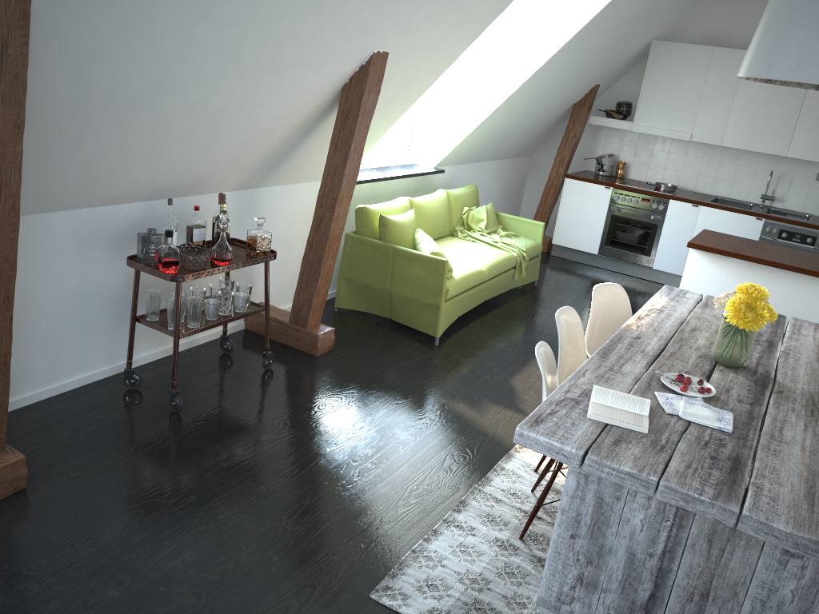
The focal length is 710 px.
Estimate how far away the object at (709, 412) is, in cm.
255.4
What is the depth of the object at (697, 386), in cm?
276.2
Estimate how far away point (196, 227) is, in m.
3.778
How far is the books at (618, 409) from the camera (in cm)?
249.4
